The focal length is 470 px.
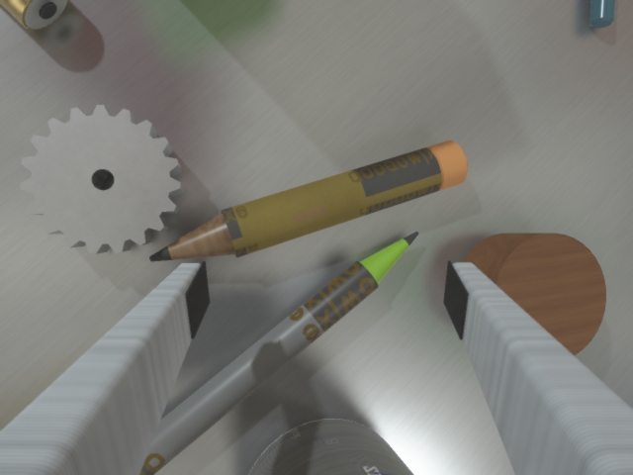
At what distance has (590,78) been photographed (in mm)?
210

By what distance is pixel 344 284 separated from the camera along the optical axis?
173mm

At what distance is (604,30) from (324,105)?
13.7cm

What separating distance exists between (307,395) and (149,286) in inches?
2.87

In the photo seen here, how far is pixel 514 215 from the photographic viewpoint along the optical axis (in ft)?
0.664

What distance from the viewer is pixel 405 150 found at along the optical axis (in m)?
0.191

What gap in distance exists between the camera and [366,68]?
18.7 centimetres

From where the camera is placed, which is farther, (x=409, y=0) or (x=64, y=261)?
(x=409, y=0)

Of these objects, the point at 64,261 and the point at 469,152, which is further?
the point at 469,152

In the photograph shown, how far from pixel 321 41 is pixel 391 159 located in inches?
2.15

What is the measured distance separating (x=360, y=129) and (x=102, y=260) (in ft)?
0.356

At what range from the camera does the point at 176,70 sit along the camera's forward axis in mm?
171

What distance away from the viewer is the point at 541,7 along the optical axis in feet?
0.671

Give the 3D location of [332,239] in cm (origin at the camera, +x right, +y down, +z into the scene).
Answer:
(0.6, 0.1, 18.5)

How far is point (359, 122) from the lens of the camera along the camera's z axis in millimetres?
187

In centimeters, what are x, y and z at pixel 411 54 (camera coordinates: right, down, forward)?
(3.9, -7.5, 19.1)
